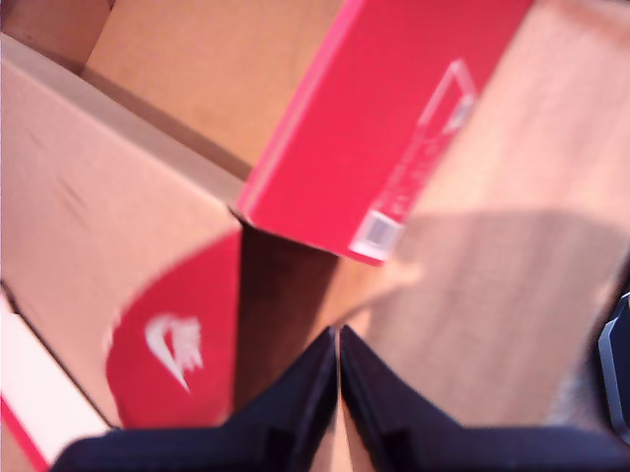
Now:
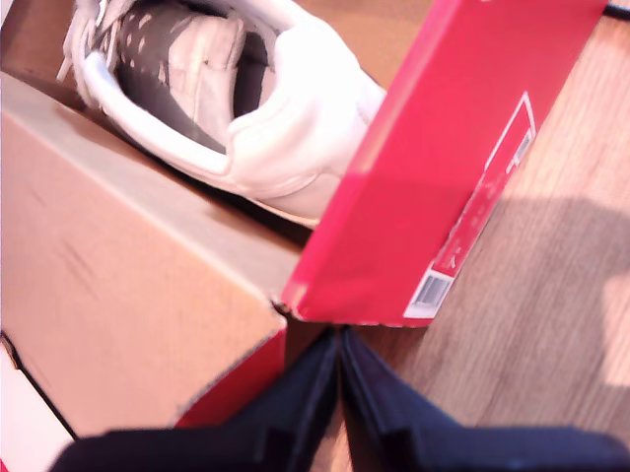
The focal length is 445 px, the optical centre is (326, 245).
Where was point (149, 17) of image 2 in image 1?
out of view
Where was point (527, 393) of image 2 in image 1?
[473, 306]
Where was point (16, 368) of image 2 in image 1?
[14, 312]
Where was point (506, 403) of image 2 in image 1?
[455, 316]
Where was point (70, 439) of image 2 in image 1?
[66, 375]
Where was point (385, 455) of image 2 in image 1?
on the gripper
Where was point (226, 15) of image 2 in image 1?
out of view
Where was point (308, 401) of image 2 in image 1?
on the gripper
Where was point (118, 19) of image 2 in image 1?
out of view
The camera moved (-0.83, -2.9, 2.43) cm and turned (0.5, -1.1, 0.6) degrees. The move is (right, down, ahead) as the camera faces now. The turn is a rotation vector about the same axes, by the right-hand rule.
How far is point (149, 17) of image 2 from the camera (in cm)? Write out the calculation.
Same point in image 1: out of view, so can't triangulate
Depth ≈ 25.1 cm
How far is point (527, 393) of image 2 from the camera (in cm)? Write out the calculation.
Same point in image 1: (473, 306)
Lens distortion: small
With the camera's turn undone = (473, 306) rotated by (-0.5, 1.1, -0.6) degrees = (483, 309)
Disparity in y = 309 − 393 = -84 px
Pixels from centre = 309 − 245 = 64 px
Depth = (focal length × move down − pixels from centre × move ahead) / disparity = (445 × (-2.9) − 64 × 2.43) / (-84) = (-1290.5 − 155.52) / (-84) = -1446.02 / (-84) = 17.2 cm
